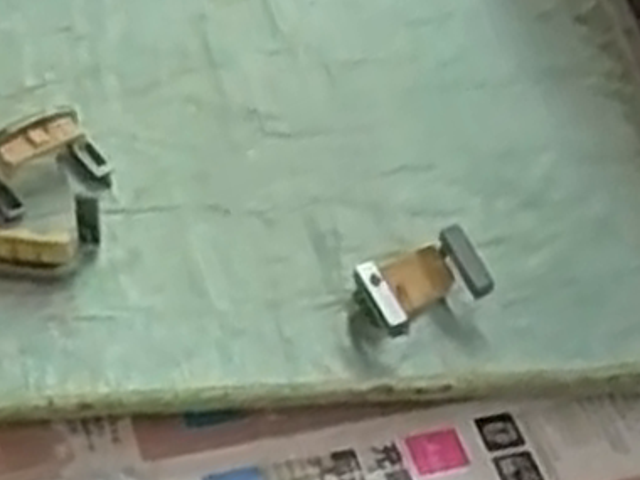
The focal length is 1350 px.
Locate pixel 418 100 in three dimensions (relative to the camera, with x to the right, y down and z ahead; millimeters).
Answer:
(37, -53, 510)

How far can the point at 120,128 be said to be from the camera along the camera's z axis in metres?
0.486

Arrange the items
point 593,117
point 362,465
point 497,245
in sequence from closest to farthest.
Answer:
point 362,465
point 497,245
point 593,117

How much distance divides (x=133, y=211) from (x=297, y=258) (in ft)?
0.190

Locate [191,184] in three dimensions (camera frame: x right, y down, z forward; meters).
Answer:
(-0.045, -0.019, 0.467)

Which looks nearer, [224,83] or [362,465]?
[362,465]

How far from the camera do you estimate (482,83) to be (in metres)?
0.521

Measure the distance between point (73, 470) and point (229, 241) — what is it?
0.328 feet

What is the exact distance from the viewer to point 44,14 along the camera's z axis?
20.14 inches

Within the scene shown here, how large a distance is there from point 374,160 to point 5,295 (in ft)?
0.471

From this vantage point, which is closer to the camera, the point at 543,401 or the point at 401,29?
the point at 543,401

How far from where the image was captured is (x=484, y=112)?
1.668ft

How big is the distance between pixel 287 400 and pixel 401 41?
0.599ft

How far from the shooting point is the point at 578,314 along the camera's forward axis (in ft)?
1.479

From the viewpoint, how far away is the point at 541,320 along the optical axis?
1.467ft

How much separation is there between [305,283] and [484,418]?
0.073 meters

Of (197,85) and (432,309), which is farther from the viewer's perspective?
(197,85)

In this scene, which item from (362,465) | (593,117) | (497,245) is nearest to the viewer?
(362,465)

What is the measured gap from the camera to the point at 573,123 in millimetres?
511

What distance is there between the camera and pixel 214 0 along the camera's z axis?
53.2 cm

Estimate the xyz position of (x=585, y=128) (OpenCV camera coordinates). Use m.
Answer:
(0.098, -0.041, 0.510)

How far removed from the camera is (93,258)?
1.439 ft
